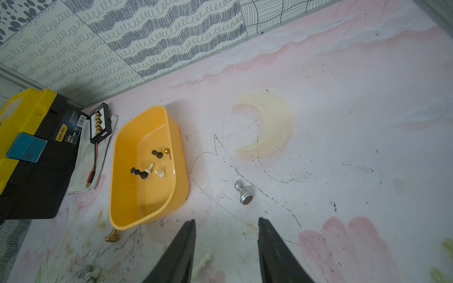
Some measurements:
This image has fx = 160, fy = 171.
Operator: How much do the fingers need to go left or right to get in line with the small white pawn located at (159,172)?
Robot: left by 0.16 m
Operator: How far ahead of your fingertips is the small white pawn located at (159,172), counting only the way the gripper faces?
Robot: 0.24 m
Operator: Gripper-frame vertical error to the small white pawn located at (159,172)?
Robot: down by 0.15 m
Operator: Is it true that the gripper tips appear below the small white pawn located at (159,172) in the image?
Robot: yes
